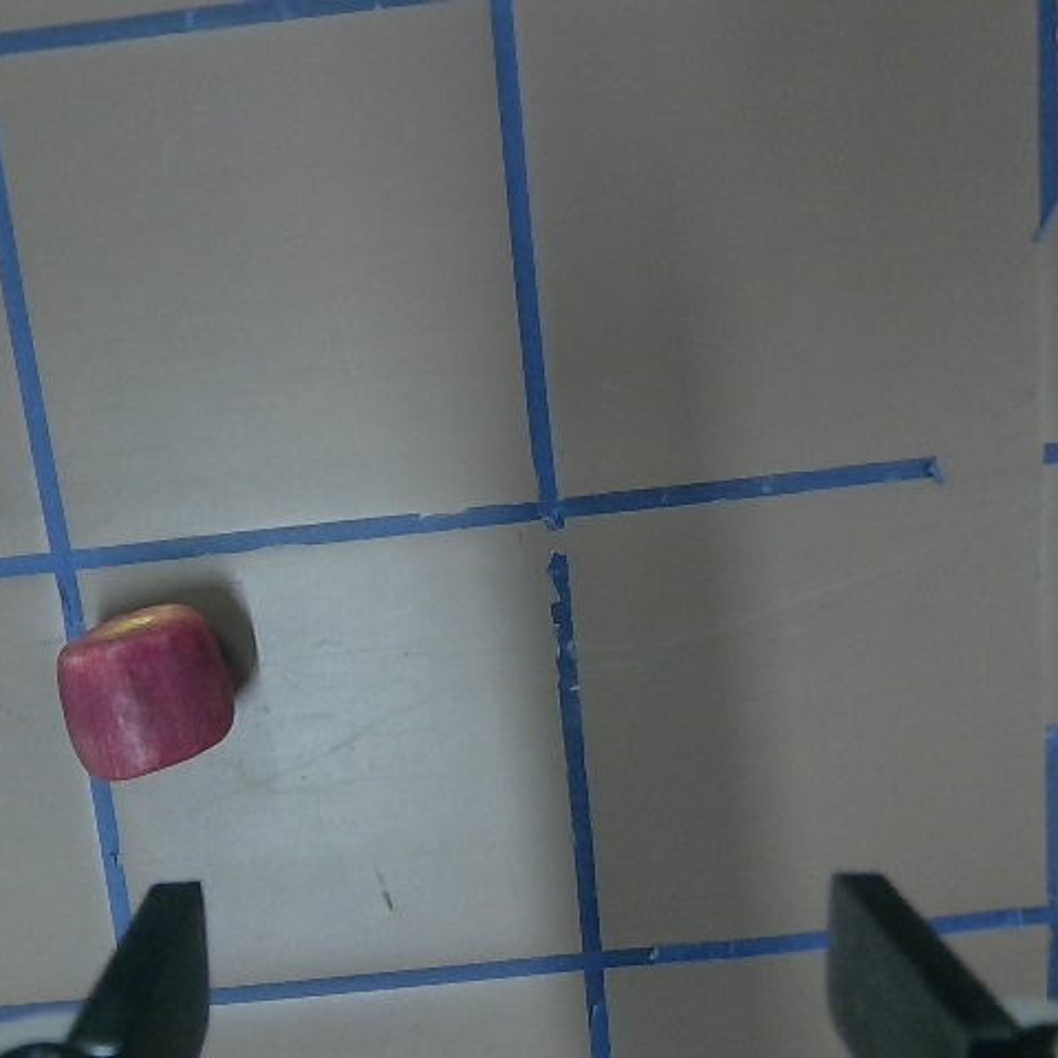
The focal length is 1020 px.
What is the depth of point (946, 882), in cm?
52.2
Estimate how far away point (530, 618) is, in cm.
50.1
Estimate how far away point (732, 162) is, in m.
0.465
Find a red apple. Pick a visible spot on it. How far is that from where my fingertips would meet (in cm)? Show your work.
Where the fingertips would meet: pixel (510, 899), depth: about 16.0 cm
Red apple: pixel (144, 682), depth: about 44.1 cm
Ahead = object depth - fingertip depth = 44.1 - 16.0 = 28.1 cm
Right of the fingertips: about -13.6 cm
Down from the fingertips: about 0.7 cm
Straight-line distance = sqrt(ahead^2 + right^2 + down^2) = sqrt(28.1^2 + (-13.6)^2 + 0.7^2) = 31.2 cm
